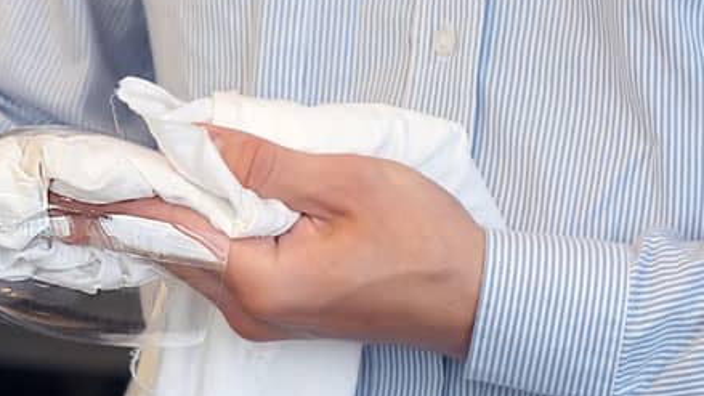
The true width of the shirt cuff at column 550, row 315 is 2.3 inches.
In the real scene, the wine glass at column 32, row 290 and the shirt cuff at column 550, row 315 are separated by 7.7 inches, point to point.
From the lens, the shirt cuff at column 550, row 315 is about 36.2 inches away.
